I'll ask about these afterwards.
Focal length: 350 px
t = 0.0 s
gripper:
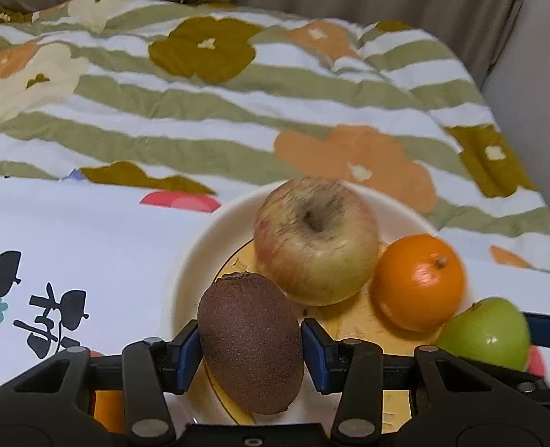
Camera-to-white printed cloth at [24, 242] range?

21.1 centimetres

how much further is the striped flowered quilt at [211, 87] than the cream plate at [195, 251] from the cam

47.3 centimetres

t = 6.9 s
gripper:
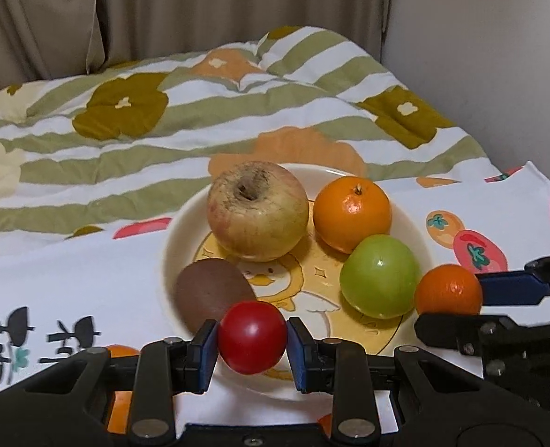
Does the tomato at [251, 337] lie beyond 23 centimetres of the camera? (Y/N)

N

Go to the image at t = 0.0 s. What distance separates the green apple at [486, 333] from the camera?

14.3 centimetres

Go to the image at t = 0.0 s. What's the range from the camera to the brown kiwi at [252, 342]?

13.2 centimetres

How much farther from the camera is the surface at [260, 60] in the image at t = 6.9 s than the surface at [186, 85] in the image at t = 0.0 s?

37.4 centimetres

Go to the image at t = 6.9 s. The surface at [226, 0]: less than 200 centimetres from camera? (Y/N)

Y

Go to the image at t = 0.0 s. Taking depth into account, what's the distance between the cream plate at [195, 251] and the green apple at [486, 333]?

16.3 centimetres

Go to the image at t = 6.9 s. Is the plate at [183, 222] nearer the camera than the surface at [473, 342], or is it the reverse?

The surface at [473, 342]

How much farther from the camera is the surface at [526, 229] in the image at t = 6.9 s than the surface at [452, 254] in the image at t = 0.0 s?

11.5 centimetres

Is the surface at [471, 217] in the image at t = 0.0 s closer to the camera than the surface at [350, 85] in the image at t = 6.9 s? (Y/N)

Y

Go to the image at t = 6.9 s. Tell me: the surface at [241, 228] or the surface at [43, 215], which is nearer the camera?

The surface at [241, 228]

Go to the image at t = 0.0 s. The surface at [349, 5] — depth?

100.4 centimetres

